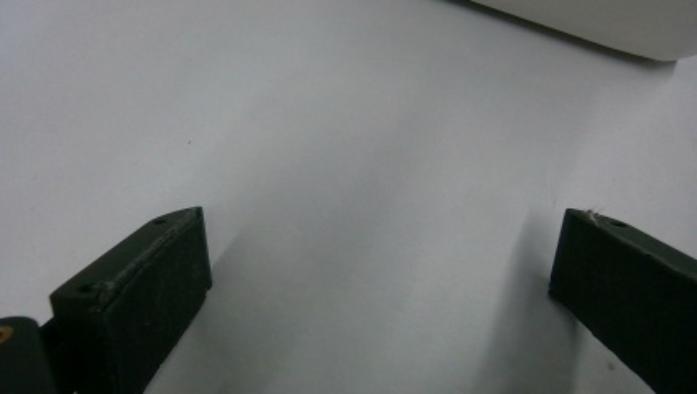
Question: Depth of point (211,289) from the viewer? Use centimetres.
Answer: 9.0

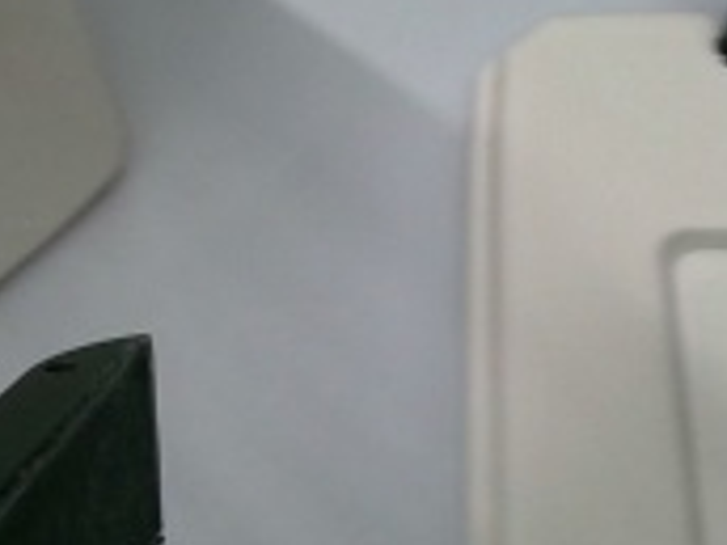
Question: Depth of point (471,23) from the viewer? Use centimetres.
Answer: 25.0

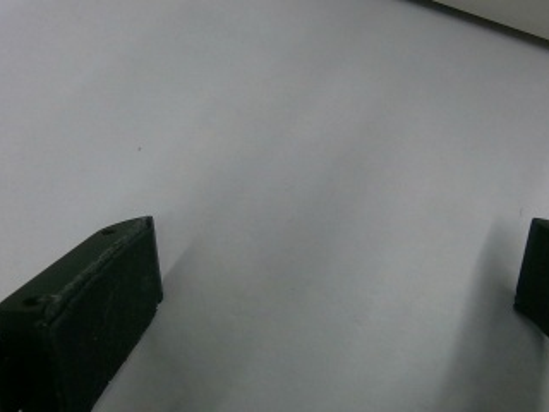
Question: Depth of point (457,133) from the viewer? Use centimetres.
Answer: 12.3

